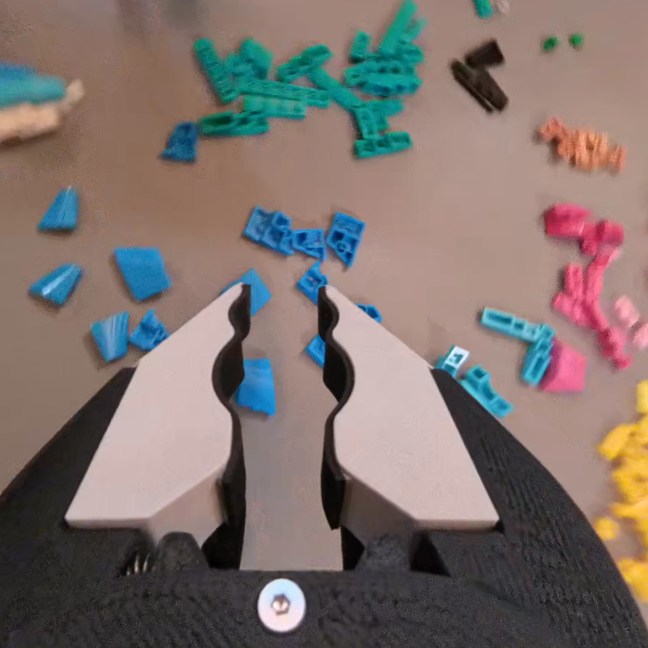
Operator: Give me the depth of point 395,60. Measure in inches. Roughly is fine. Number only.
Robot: 9
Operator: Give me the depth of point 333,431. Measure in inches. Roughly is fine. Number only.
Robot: 3
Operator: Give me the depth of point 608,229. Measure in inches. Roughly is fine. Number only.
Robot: 10
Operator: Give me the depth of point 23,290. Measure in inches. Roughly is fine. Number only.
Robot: 6
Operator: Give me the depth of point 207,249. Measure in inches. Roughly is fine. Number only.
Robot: 7
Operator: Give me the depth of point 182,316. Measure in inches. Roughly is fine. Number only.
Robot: 7
